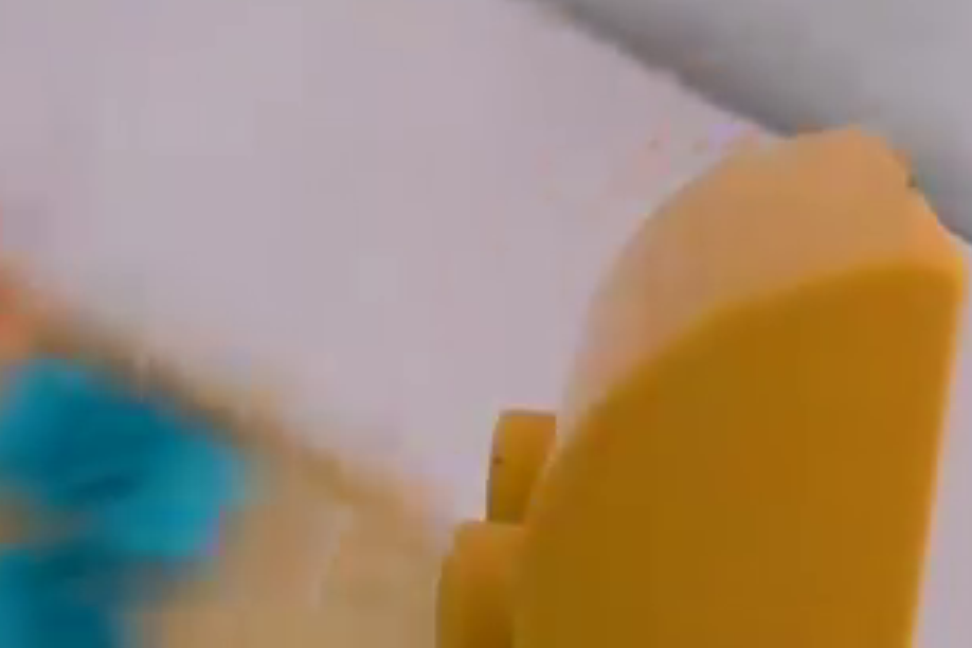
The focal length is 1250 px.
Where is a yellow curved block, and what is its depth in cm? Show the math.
Pixel: (716, 563)
Endpoints: (505, 568), (910, 633)
Size in the image = √((910 - 505)² + (633 - 568)²) = 410 px
Actual size ≈ 1.9 cm
Distance from the camera = focal length · actual size / size in the image = 1250 · 1.9 / 410 = 5.8 cm
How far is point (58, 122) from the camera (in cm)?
35.5
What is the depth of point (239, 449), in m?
0.32
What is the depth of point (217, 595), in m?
0.30
